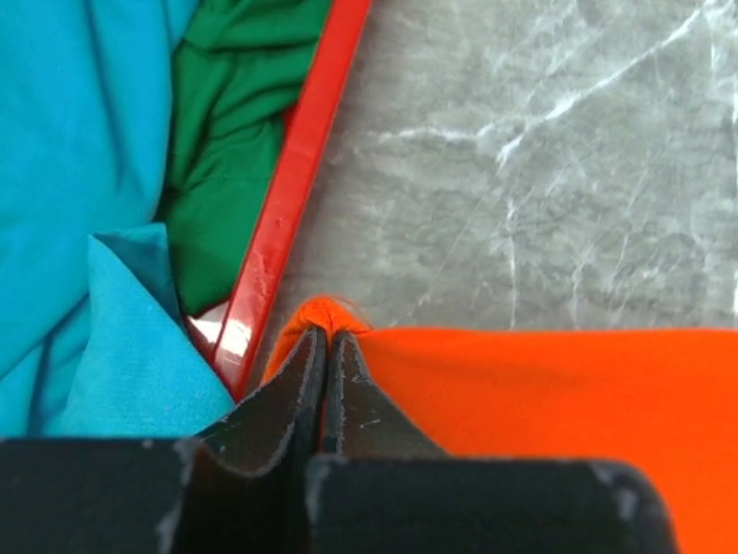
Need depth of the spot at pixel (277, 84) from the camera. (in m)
0.255 meters

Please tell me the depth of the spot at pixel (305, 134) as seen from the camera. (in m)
0.212 meters

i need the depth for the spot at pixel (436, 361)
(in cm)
24.5 centimeters

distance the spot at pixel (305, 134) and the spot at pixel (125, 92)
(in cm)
8.3 centimeters

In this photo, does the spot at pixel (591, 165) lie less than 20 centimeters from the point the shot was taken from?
nope

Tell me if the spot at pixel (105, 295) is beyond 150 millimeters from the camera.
yep

